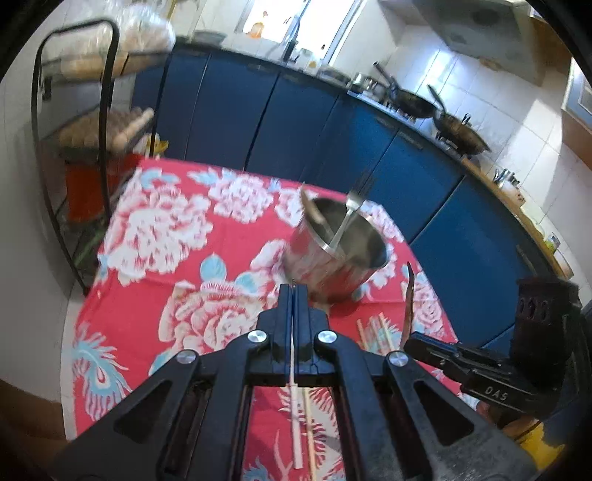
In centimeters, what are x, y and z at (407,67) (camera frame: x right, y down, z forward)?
(91.0, -132.3, 124.8)

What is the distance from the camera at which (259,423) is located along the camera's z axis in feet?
0.486

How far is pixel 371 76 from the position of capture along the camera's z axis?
151.6 cm

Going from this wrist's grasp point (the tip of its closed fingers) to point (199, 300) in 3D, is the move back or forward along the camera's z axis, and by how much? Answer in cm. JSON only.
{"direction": "forward", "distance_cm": 8.4}

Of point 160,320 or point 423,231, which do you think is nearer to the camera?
point 160,320

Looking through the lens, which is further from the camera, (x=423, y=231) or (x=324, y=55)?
(x=324, y=55)

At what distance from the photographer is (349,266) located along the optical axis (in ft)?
0.743

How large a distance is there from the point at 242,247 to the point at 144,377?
197 millimetres

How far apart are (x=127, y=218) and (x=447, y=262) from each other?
0.828m

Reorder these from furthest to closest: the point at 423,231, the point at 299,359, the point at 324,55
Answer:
the point at 324,55 → the point at 423,231 → the point at 299,359

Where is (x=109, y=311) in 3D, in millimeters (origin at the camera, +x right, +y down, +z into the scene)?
(-177, 73, 158)

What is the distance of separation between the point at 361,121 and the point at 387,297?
39.42 inches

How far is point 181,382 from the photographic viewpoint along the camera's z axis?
0.053 meters

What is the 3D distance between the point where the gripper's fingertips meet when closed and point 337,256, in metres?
0.104

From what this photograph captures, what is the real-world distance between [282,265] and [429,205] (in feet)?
2.160

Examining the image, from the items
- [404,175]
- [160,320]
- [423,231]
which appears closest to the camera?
[160,320]

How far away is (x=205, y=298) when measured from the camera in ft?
0.720

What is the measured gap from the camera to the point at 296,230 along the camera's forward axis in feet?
0.892

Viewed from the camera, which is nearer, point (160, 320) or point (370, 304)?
point (160, 320)

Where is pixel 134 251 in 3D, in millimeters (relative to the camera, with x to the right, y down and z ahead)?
(-182, 18, 217)

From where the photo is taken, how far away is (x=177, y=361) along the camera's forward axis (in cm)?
6.1

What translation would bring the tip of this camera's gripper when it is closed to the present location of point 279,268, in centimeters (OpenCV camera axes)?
(-1.6, 0.6, 15.8)

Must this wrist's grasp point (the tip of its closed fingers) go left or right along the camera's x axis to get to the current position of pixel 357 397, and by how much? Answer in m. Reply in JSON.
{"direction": "right", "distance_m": 0.019}

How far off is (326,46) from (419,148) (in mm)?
1302

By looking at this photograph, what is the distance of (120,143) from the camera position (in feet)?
1.204

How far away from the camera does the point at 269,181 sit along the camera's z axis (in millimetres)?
439

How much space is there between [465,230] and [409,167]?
34.2 cm
